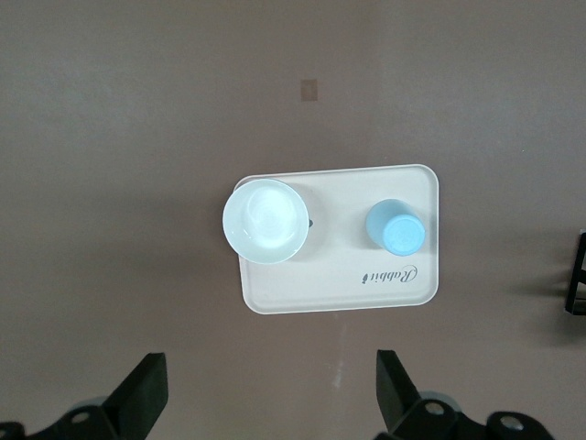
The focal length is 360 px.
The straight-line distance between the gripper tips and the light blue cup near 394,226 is 323 millimeters.
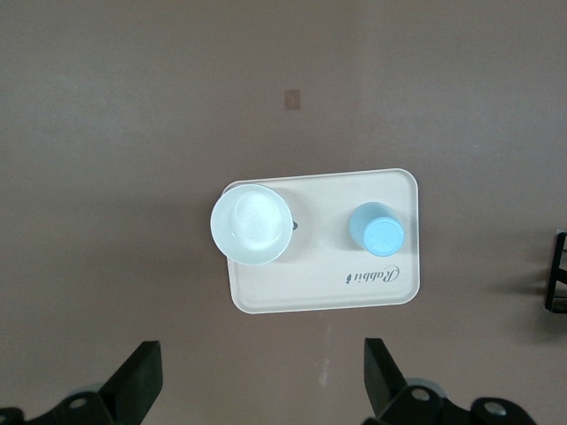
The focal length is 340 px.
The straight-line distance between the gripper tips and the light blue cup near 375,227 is 314 millimeters.
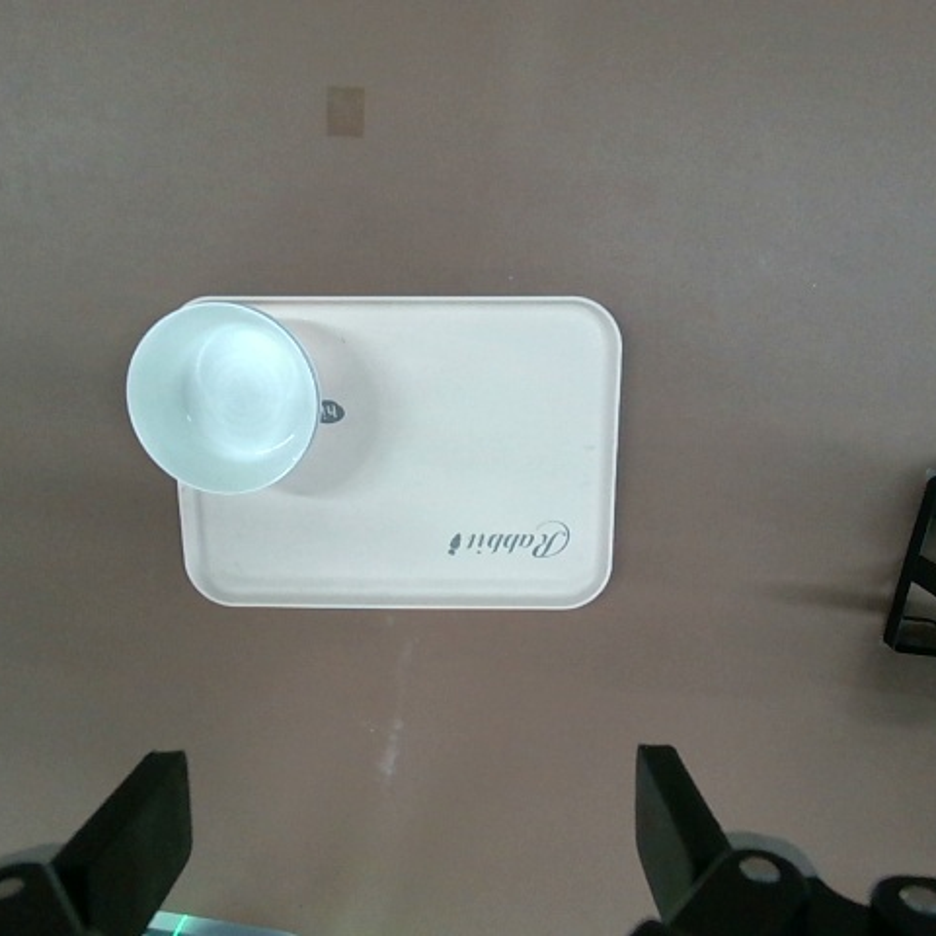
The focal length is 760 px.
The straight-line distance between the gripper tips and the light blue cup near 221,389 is 389 millimeters.
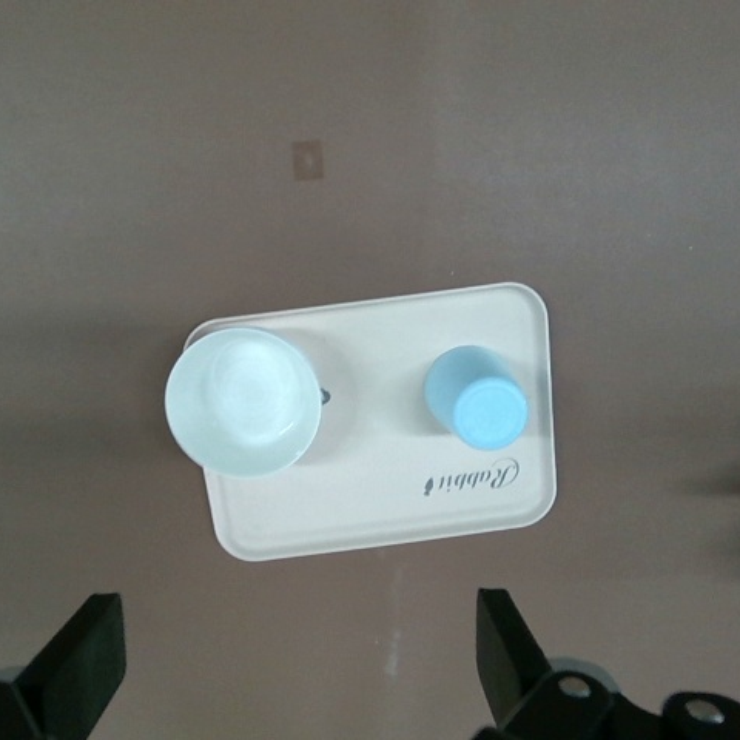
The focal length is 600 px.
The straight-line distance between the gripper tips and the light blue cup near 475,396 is 287 millimeters.
